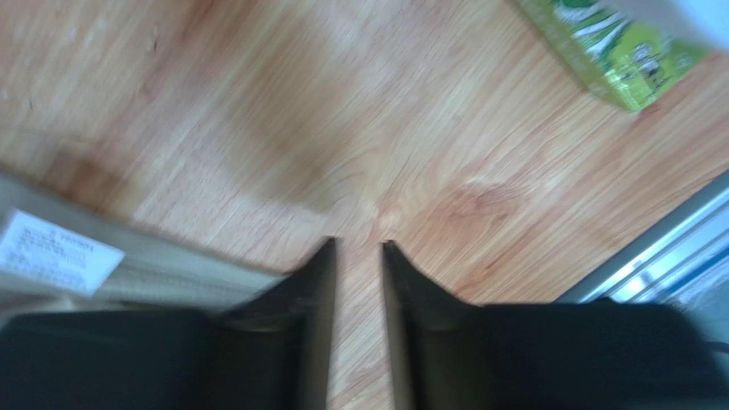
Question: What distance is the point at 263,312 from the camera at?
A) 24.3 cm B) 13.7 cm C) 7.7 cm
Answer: C

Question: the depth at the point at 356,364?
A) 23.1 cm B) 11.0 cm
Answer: A

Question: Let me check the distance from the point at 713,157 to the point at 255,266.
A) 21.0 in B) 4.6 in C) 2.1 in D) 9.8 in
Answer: D

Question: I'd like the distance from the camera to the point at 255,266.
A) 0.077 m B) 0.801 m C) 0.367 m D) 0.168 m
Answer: D

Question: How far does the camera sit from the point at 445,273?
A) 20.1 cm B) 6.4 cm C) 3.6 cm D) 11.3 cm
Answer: A

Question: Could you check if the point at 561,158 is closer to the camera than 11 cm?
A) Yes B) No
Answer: B

